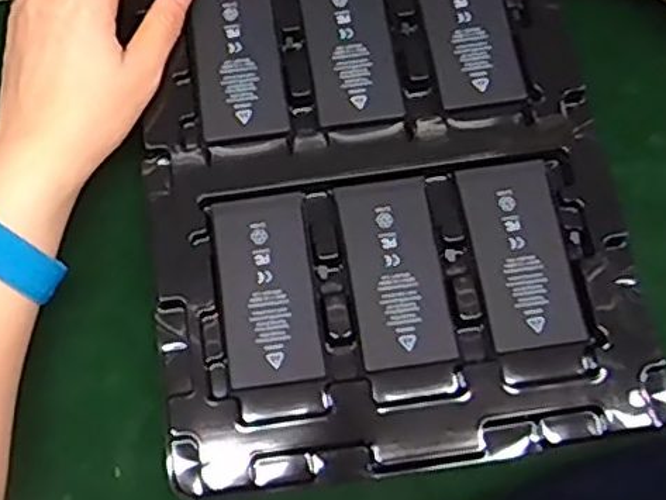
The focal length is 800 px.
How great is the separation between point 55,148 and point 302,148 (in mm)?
117

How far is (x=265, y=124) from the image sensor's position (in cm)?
39.1

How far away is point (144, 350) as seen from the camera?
37.1 cm

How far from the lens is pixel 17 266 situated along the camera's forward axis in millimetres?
330

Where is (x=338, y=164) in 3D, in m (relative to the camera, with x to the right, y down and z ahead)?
(0.003, -0.042, 0.391)

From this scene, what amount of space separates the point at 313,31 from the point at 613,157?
163mm

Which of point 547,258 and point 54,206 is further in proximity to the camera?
point 547,258

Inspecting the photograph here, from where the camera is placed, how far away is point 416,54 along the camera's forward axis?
1.323 feet

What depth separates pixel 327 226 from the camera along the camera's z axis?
0.380 meters

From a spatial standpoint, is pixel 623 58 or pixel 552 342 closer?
pixel 552 342

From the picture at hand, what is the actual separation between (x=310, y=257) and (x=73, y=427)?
0.132 m

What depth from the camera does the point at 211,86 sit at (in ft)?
1.294

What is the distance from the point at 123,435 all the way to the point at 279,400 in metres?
0.073

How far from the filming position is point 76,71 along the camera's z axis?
35.0 cm

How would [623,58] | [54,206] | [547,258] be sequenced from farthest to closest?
[623,58] → [547,258] → [54,206]

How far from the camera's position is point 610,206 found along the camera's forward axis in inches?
15.64

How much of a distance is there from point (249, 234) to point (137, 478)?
120 mm

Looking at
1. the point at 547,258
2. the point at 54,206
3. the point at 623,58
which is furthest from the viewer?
the point at 623,58

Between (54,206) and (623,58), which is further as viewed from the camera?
(623,58)

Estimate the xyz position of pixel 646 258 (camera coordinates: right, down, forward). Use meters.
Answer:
(0.150, 0.004, 0.395)

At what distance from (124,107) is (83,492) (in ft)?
0.570

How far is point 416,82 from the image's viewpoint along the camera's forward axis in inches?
15.80

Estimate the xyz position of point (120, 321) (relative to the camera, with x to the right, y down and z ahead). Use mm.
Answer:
(-99, 34, 372)
